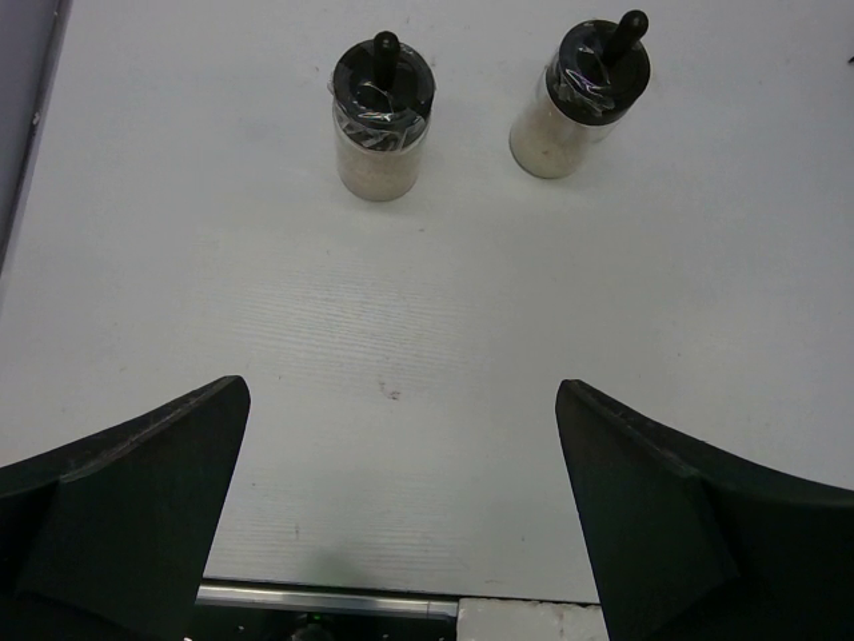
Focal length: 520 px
**Robot, how far forward along the gripper's pointing direction is the jar @ (594, 79) from your fingertips?**
Depth-wise, along the approach, the jar @ (594, 79) lies in front of the fingers by 239 millimeters.

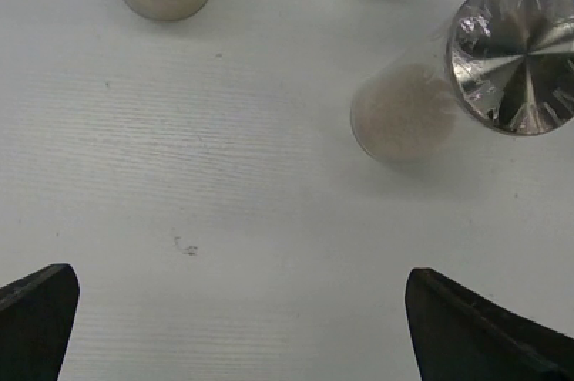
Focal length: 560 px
**Robot, how far forward along the gripper's pointing direction is the silver lid @ (522, 37) from your fingertips?**
Depth-wise, along the approach, the silver lid @ (522, 37) lies in front of the fingers by 121 millimeters.

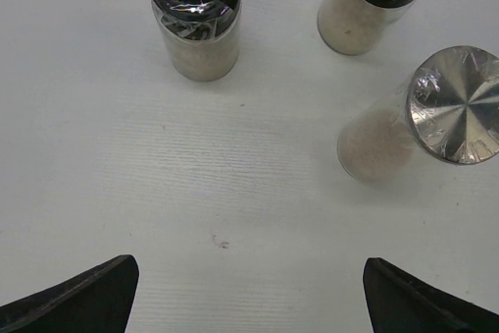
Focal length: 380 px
**Robot, how far forward along the gripper's pointing direction is the silver lid @ (463, 91) from your fingertips?**
Depth-wise, along the approach, the silver lid @ (463, 91) lies in front of the fingers by 109 millimeters.

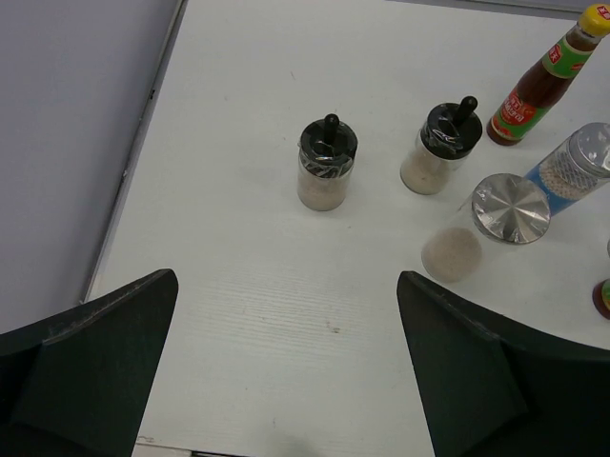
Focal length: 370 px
**Robot, how far forward along the gripper's pointing direction is the silver lid @ (511, 211) from your fingertips?**
Depth-wise, along the approach, the silver lid @ (511, 211) lies in front of the fingers by 134 millimeters.

